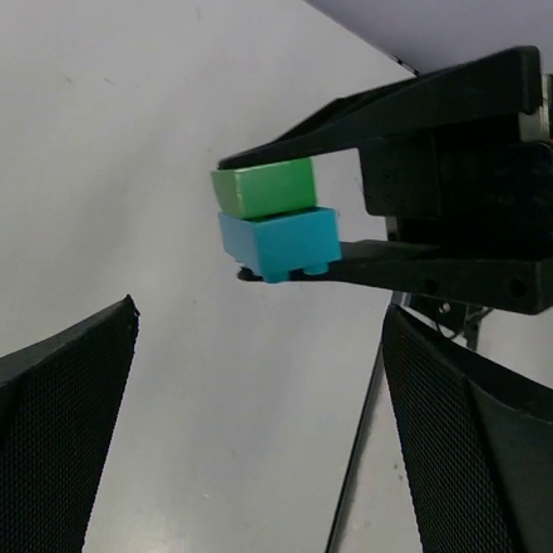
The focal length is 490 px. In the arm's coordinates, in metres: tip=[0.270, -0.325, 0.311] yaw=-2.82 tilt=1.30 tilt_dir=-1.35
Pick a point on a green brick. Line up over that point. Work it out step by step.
Green brick: at (256, 192)
Going straight down, the gripper lands at: (139, 404)
Error right in the image ≈ 0.003 m
Error up in the image ≈ 0.052 m
Image right, in the arm's axes = (cos(yaw), sin(yaw)) = (cos(-2.82), sin(-2.82)) = (-0.949, -0.316)
Image up, in the arm's axes = (-sin(yaw), cos(yaw)) = (0.316, -0.949)
Move = error right · image right + error up · image up = 0.003 · (-0.949, -0.316) + 0.052 · (0.316, -0.949) = (0.014, -0.050) m
New position = tip + move = (0.270, -0.325) + (0.014, -0.050) = (0.284, -0.375) m
Distance to move = √(0.014² + (-0.050)²) = 0.052 m
Already lined up (within 0.02 m)? 0.052 ≥ 0.02, so no
